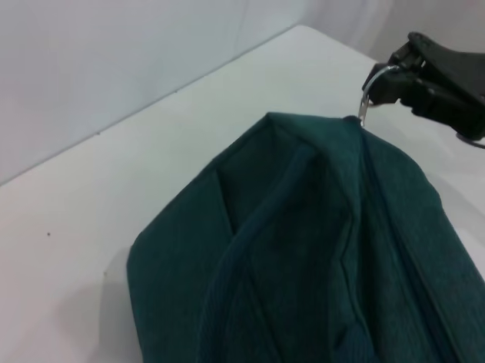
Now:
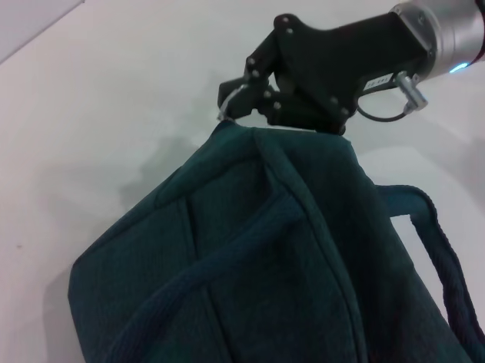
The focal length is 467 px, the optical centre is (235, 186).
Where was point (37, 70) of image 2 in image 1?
[135, 139]
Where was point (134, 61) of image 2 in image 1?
[214, 140]
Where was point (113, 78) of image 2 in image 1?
[195, 152]
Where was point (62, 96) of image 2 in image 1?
[153, 160]
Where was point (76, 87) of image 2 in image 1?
[165, 155]
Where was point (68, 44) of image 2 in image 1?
[162, 122]
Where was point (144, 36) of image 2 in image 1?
[223, 123]
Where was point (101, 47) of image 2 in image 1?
[188, 128]
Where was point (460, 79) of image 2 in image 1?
out of view
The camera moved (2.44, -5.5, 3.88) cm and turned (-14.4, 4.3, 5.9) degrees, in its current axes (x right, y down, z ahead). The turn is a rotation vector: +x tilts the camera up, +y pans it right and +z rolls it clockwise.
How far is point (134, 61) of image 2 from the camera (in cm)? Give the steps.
In image 1: (214, 140)
Lens distortion: small
Corrected for the turn = (214, 140) rotated by (14.4, -4.3, -5.9) degrees = (165, 20)
Parallax in y = 20 - 61 = -41 px
Pixels from centre = 20 - 186 = -166 px
Depth = (focal length · move down - pixels from centre · move ahead) / parallax = (467 · (-5.5) - (-166) · 3.88) / (-41) = (-2568.5 - (-644.08)) / (-41) = -1924.42 / (-41) = 46.9 cm
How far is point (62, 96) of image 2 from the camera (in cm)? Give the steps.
In image 1: (153, 160)
Lens distortion: small
Corrected for the turn = (153, 160) rotated by (14.4, -4.3, -5.9) degrees = (103, 48)
Parallax in y = 48 - 96 = -48 px
Pixels from centre = 48 - 186 = -138 px
Depth = (focal length · move down - pixels from centre · move ahead) / parallax = (467 · (-5.5) - (-138) · 3.88) / (-48) = (-2568.5 - (-535.44)) / (-48) = -2033.06 / (-48) = 42.4 cm
